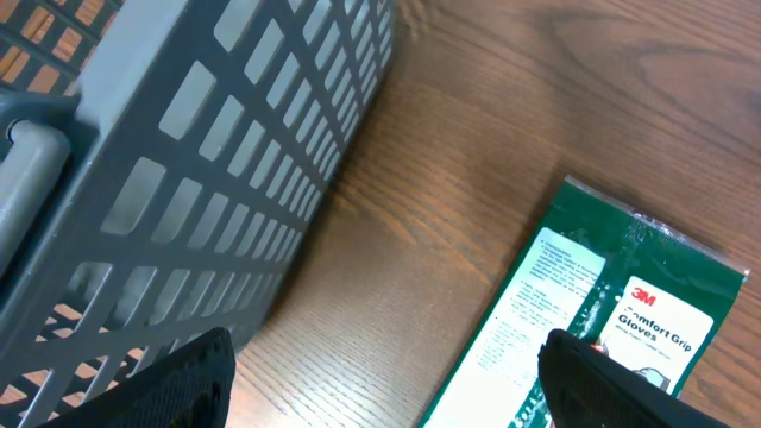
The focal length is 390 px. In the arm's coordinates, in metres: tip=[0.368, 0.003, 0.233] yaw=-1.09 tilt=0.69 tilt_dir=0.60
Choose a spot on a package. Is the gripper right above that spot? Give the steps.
Package: pixel (614, 279)
Where the gripper would land: (409, 319)
Offset right in the picture ≈ 0.150 m
Offset up in the picture ≈ 0.031 m
Picture right, in the arm's axes = (cos(yaw), sin(yaw)) = (cos(-1.09), sin(-1.09)) = (0.462, -0.887)
Picture up, in the arm's axes = (-sin(yaw), cos(yaw)) = (0.887, 0.462)
Move = offset right × picture right + offset up × picture up = 0.150 × (0.462, -0.887) + 0.031 × (0.887, 0.462) = (0.097, -0.119) m
New position = tip + move = (0.368, 0.003) + (0.097, -0.119) = (0.465, -0.116) m
Distance to move = √(0.097² + (-0.119)²) = 0.154 m
Lined up (within 0.02 m)? 0.154 ≥ 0.02, so no
